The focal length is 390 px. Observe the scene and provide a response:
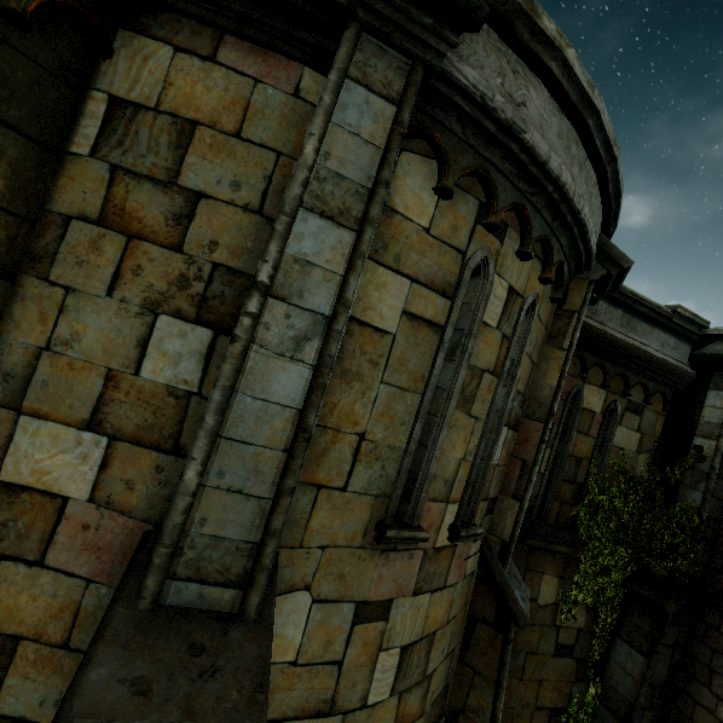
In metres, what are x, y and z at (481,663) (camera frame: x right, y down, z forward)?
(1.44, 3.60, 4.58)

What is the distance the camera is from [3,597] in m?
2.42

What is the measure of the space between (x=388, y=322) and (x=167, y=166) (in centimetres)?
188

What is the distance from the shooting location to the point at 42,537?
248cm

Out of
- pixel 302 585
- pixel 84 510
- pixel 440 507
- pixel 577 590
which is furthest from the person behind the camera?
pixel 577 590

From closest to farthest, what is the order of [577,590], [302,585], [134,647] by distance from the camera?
[134,647]
[302,585]
[577,590]

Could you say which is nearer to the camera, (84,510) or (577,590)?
(84,510)

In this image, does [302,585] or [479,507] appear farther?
[479,507]

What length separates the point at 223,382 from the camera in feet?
7.62

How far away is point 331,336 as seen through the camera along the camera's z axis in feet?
8.22

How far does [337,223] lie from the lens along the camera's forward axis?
2.52 meters

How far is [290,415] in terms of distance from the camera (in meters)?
2.48

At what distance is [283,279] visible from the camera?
7.98 ft

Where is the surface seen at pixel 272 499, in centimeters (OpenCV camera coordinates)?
(-57, 89, 247)

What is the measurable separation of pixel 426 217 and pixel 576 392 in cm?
543

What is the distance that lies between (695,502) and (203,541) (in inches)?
328

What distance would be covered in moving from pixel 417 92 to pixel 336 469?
2.88 metres

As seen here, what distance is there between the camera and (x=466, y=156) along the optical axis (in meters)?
3.13

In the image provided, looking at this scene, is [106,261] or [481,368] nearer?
[106,261]

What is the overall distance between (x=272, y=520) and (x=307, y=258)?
1682 mm

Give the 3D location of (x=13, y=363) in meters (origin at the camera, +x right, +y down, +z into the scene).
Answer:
(-2.24, 0.01, 2.50)

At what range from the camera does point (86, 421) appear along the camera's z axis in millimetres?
2527

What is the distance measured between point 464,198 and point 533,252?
3.71 ft
